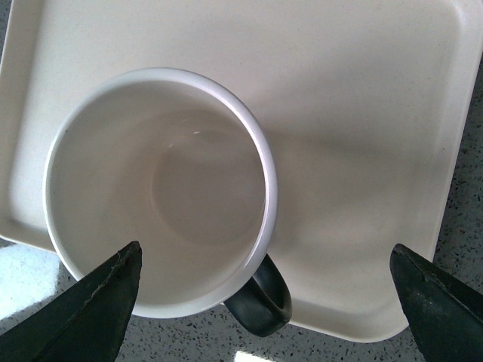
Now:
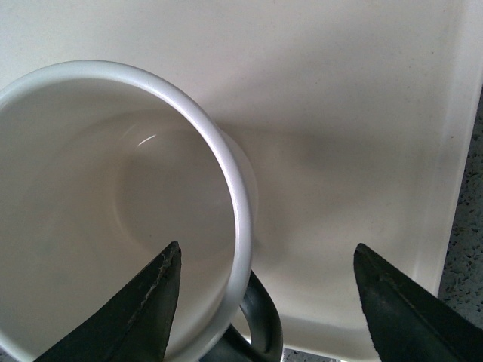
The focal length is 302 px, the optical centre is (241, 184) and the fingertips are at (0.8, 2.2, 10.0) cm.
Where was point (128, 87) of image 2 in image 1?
[190, 89]
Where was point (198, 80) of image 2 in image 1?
[230, 90]
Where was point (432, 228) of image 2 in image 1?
[424, 227]
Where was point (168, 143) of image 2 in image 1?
[201, 141]
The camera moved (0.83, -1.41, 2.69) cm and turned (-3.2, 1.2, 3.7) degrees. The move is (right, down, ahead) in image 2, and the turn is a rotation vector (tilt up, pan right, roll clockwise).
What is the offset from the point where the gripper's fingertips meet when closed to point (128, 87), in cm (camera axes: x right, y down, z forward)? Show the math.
In image 1: (190, 89)
Lens distortion: small
With the camera's turn undone = (190, 89) rotated by (3.2, -1.2, -3.7) degrees = (176, 74)
Parallax in x = 176 - 128 = 48 px
Pixels from centre = 176 - 241 = -65 px
Depth = (focal length * move right - pixels from centre * move ahead) / parallax = (302 * 0.83 - (-65) * 2.69) / 48 = (250.66 - (-174.85)) / 48 = 425.51 / 48 = 8.9 cm
Right of the camera = (x - centre x) * depth / focal length = (128 - 241) * 8.9 / 302 = -3.3 cm
Down from the camera = (y - centre y) * depth / focal length = (87 - 184) * 8.9 / 302 = -2.9 cm
Offset = (right, down, depth) - fingertips = (-3.3, -2.9, 8.9) - (0.8, 2.2, 10.0) = (-4.1, -5.1, -1.1) cm
Is that point where the fingertips would close? no
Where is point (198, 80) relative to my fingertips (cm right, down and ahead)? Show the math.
In image 1: (230, 90)
Lens distortion: small
With the camera's turn undone = (230, 90) rotated by (3.2, -1.2, -3.7) degrees = (217, 72)
Parallax in x = 217 - 198 = 19 px
Pixels from centre = 217 - 241 = -24 px
Depth = (focal length * move right - pixels from centre * move ahead) / parallax = (302 * 0.83 - (-24) * 2.69) / 19 = (250.66 - (-64.56)) / 19 = 315.22 / 19 = 16.6 cm
Right of the camera = (x - centre x) * depth / focal length = (198 - 241) * 16.6 / 302 = -2.4 cm
Down from the camera = (y - centre y) * depth / focal length = (80 - 184) * 16.6 / 302 = -5.7 cm
Offset = (right, down, depth) - fingertips = (-2.4, -5.7, 16.6) - (0.8, 2.2, 10.0) = (-3.2, -7.9, 6.6) cm
Is that point where the fingertips would close? no
